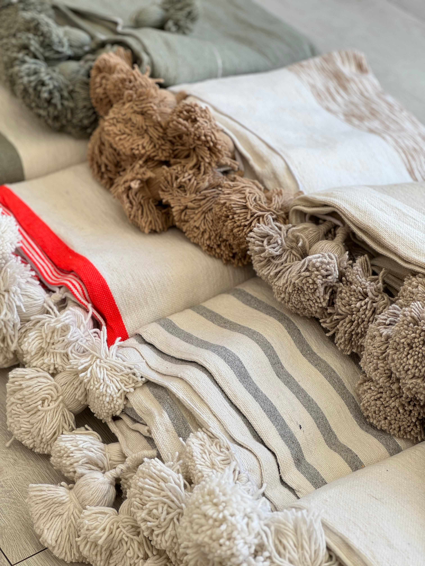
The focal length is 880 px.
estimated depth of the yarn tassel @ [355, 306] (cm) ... 110.3
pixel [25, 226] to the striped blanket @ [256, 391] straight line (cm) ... 46.6
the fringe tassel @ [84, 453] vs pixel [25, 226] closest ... fringe tassel @ [84, 453]
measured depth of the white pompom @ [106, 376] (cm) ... 111.2
